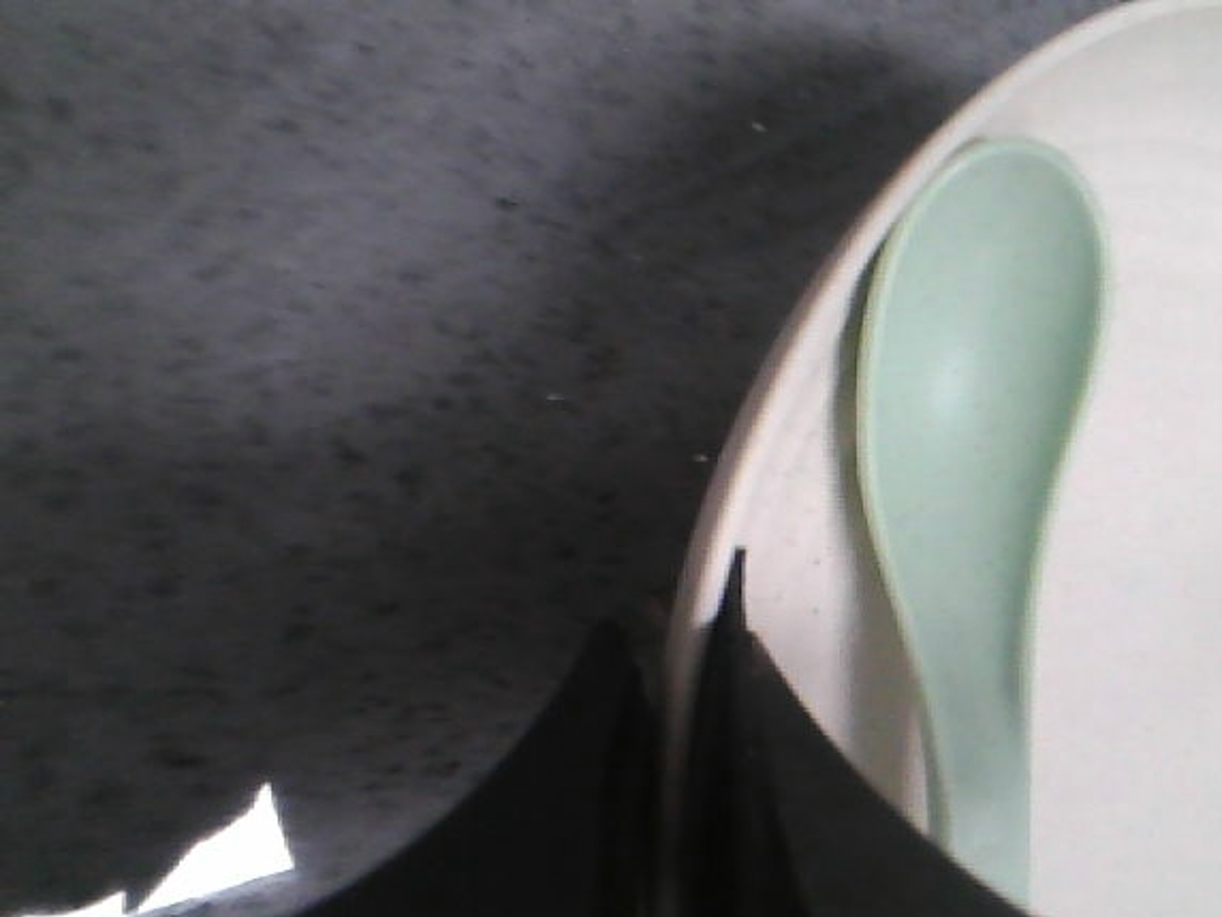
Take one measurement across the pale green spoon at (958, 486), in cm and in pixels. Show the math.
Actual size ≈ 9.2 cm
Edge pixels: (924, 747), (1004, 141)
Apparent size = √((1004 - 924)² + (747 - 141)²) = 611 px
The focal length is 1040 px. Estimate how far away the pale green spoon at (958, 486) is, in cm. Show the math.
Distance from the camera = focal length · actual size / apparent size = 1040 · 9.2 / 611 = 15.7 cm
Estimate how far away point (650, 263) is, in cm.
20.7
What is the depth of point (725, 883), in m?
0.094
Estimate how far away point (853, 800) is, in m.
0.084
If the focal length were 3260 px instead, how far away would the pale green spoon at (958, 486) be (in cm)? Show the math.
Distance from the camera = focal length · actual size / apparent size = 3260 · 9.2 / 611 = 49.1 cm
